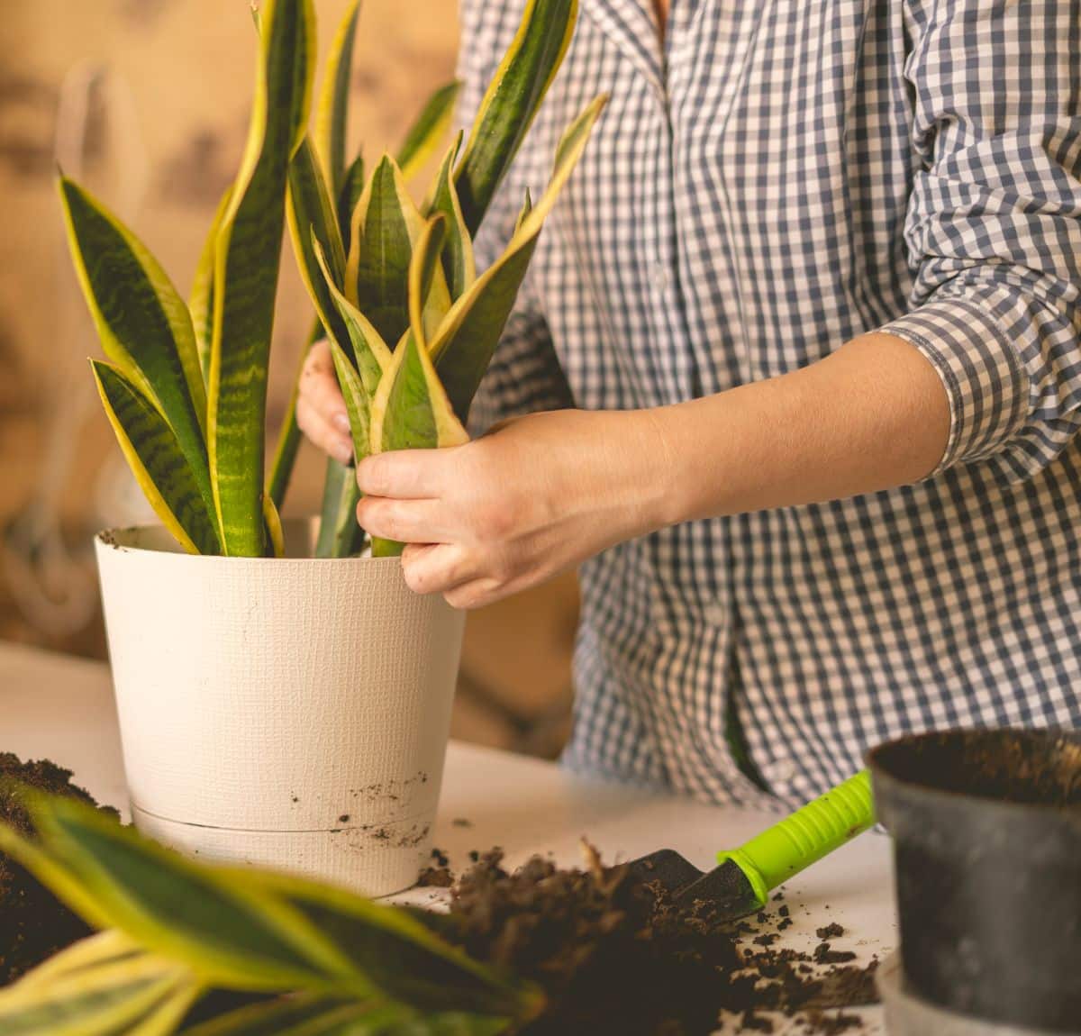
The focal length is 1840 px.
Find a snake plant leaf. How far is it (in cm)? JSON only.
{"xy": [140, 322], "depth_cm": 87.7}
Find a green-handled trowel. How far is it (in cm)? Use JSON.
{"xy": [766, 852], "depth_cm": 89.2}
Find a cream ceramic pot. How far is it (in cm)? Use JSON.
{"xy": [280, 704], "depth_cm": 86.8}
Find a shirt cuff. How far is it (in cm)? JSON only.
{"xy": [968, 373], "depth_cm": 91.0}
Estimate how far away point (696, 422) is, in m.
0.841
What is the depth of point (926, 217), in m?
0.997
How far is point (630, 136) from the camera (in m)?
1.163
